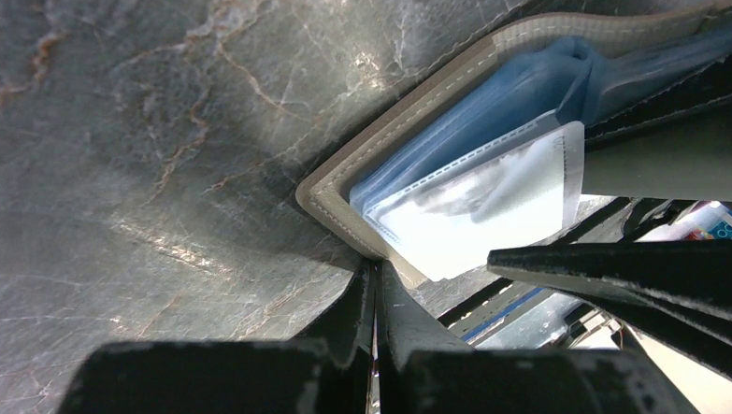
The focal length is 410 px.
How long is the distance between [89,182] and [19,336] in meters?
0.05

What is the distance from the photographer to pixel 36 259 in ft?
0.26

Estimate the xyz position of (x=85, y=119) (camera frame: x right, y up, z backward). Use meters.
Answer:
(-0.044, 0.014, -0.065)

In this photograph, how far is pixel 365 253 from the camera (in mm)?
135

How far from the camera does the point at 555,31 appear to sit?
0.09 metres

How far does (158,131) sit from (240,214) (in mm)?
30

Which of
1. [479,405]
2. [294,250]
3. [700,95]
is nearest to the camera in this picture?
[479,405]

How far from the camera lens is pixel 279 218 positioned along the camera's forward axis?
4.16 inches

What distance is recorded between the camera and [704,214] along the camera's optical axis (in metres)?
0.49

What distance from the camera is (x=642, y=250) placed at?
0.08 meters

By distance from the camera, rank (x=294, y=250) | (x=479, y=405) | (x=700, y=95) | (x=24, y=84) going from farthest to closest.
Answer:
1. (x=294, y=250)
2. (x=700, y=95)
3. (x=24, y=84)
4. (x=479, y=405)

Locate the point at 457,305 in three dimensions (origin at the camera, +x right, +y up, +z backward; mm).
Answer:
(60, -65, -262)

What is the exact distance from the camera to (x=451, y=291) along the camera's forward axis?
0.735ft

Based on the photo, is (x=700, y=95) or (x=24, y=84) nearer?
(x=24, y=84)

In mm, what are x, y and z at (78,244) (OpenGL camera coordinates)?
(-57, -7, -82)

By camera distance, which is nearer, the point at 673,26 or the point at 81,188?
the point at 81,188

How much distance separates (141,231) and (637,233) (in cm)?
35.7

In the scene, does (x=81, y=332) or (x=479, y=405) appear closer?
(x=479, y=405)

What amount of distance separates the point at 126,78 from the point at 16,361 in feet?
0.27

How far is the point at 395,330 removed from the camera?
8.0cm

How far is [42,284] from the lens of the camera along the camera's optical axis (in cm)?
8.5

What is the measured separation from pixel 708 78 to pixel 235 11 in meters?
0.09

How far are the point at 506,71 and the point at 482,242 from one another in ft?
0.20
